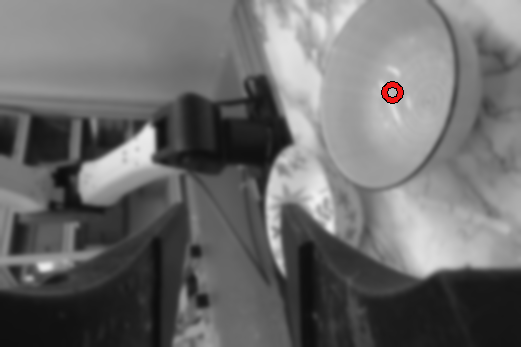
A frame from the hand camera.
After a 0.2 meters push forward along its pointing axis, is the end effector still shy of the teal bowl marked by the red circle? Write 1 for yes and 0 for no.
0
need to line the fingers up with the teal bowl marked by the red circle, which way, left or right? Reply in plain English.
It's right for the teal bowl marked by the red circle.
